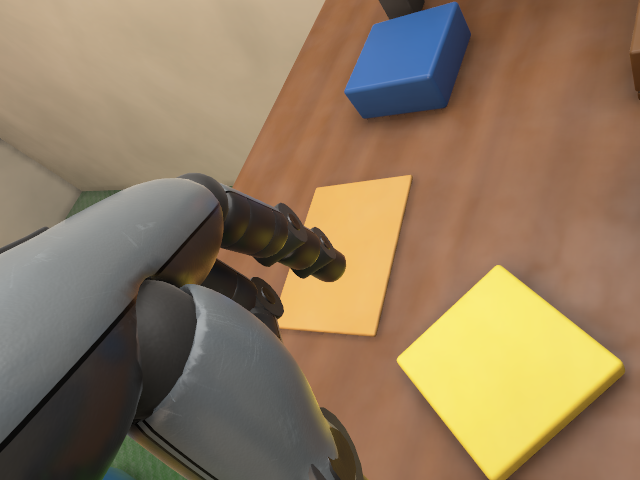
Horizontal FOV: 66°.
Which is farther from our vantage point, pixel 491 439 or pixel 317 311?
pixel 317 311

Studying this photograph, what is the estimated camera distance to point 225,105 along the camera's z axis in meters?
1.496

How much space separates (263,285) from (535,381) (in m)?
0.168

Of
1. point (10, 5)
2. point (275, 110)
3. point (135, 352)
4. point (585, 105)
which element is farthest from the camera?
point (10, 5)

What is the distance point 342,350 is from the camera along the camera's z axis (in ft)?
1.176

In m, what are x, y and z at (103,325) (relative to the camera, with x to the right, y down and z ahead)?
(-0.031, 0.012, 0.071)

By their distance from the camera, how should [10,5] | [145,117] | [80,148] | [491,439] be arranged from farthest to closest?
[80,148] → [145,117] → [10,5] → [491,439]

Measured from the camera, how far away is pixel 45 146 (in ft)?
7.977

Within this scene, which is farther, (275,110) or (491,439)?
(275,110)

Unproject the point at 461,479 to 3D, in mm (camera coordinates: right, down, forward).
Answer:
(78, 132, 272)

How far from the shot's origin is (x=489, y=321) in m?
0.292

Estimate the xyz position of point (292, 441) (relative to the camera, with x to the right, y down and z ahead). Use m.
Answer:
(-0.005, 0.038, 0.093)

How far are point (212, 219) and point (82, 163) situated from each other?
2.640 meters

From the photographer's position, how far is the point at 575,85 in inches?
14.27

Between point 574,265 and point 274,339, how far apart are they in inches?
10.12

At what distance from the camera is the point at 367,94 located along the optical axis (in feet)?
1.455

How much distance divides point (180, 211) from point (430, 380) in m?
0.228

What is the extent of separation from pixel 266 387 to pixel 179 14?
1297 mm

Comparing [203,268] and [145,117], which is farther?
[145,117]

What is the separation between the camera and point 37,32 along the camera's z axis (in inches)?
59.51

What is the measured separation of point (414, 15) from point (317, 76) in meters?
0.149

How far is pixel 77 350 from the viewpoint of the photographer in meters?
0.066

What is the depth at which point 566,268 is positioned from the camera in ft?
0.978
